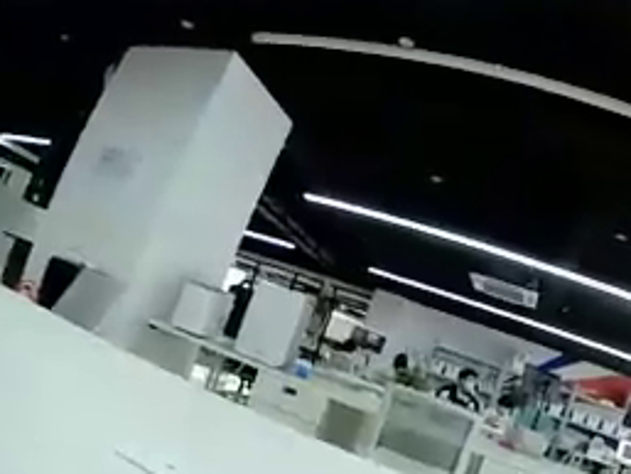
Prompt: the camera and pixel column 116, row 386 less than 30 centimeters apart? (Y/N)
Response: N

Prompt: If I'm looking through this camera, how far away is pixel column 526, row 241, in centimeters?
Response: Estimated at 436.2 centimeters.

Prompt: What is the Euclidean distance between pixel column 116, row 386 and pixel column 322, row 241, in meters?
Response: approx 4.241 meters

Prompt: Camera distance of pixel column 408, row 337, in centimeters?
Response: Maybe 465.6 centimeters.

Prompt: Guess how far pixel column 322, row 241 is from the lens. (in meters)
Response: The depth is 5.060 meters.

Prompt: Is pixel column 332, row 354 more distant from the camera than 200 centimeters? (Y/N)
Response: Y

